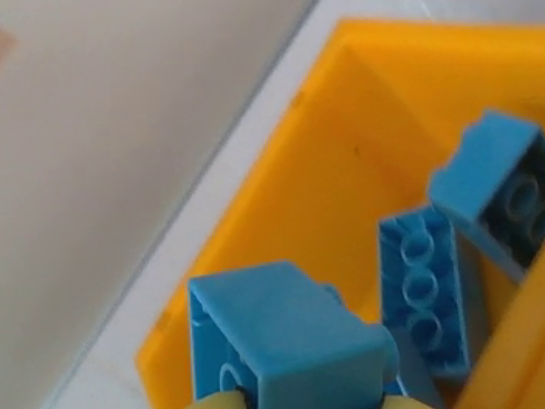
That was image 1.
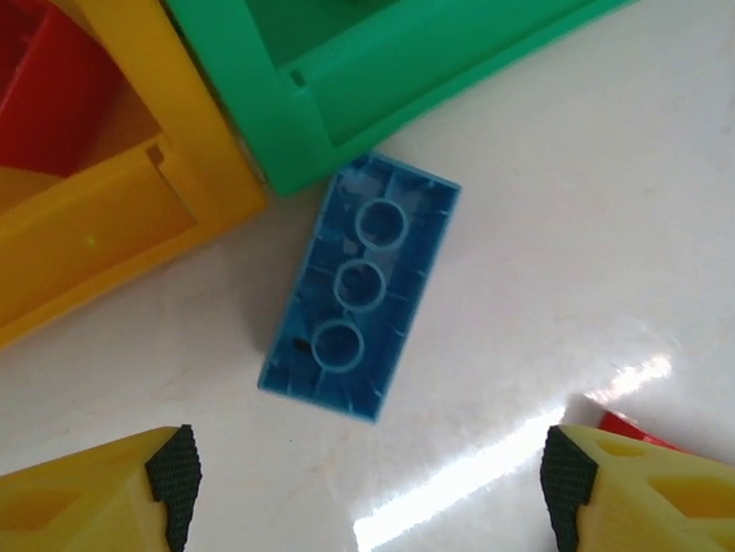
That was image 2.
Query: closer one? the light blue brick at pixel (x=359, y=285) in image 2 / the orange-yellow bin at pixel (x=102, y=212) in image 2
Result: the orange-yellow bin
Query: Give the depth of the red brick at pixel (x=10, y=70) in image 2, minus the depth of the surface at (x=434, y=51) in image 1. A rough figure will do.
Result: -4 in
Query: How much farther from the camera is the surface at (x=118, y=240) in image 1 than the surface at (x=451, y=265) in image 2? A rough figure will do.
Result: 12 in
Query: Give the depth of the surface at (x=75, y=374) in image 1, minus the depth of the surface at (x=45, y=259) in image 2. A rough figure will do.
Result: 11 in
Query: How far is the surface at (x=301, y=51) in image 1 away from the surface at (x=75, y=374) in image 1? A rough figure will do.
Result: 9 in
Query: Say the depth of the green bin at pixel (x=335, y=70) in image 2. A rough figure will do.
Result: 4 in
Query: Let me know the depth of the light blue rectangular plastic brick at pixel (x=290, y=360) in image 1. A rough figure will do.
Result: 3 in
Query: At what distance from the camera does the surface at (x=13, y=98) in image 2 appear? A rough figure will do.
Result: 4 in
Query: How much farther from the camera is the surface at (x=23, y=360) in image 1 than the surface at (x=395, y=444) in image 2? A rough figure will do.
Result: 11 in
